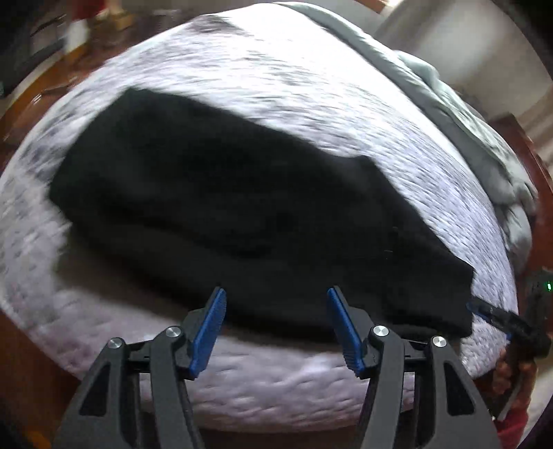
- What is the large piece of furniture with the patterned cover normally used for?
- Sleeping or resting
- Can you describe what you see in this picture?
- A dark garment that looks like black pants is spread across a bed with a grey and white patterned cover, with blue-tipped gripper fingers in front and part of another gripper at the right edge.
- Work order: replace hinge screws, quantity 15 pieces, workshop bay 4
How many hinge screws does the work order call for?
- The work order calls for 15 pieces.
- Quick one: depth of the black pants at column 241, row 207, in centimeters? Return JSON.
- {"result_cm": 17.6}
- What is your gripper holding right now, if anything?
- Nothing
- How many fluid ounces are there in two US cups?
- There are 16 US fluid ounces in two US cups.
